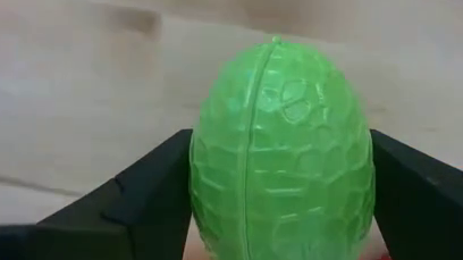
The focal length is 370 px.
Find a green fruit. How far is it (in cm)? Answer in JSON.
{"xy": [283, 170], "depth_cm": 8.2}
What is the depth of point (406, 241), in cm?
8.1
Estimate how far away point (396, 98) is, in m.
0.162
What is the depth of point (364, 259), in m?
0.169
